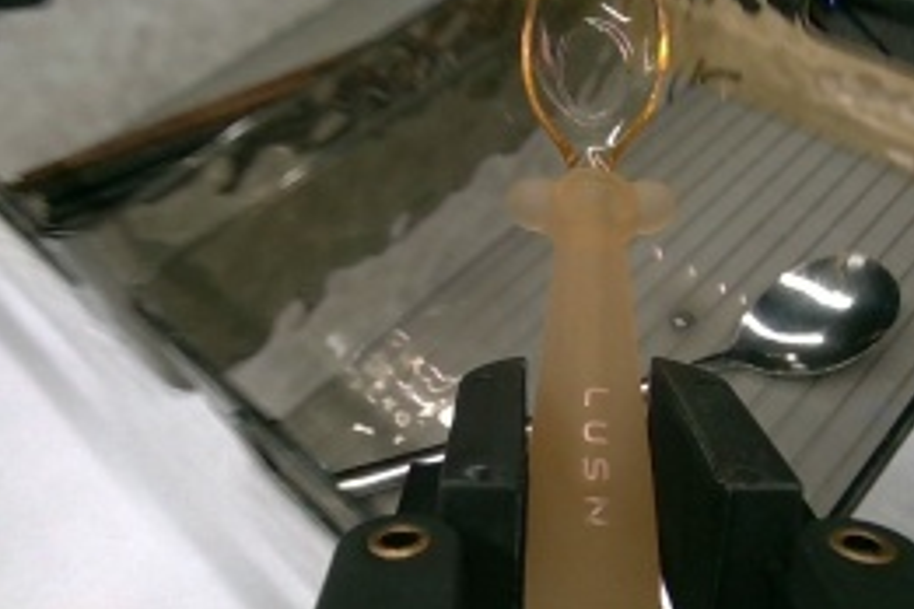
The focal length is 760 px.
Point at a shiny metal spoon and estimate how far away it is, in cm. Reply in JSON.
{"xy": [814, 316], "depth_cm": 22.7}
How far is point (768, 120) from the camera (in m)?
0.311
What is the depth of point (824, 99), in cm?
30.0
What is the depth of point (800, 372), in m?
0.233
